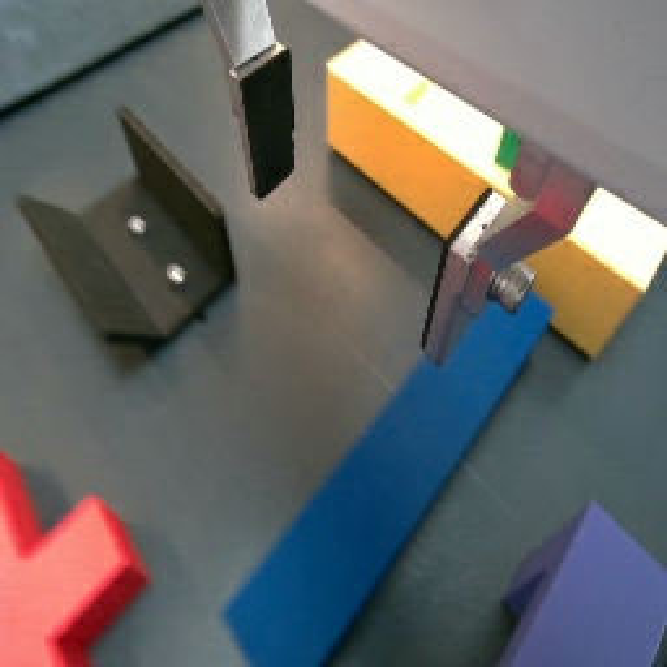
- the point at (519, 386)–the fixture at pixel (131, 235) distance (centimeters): 27.2
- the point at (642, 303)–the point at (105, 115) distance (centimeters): 44.4
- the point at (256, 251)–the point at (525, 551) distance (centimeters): 21.5
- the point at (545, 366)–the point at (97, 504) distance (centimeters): 25.1
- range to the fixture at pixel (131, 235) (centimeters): 29.2
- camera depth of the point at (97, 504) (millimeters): 183
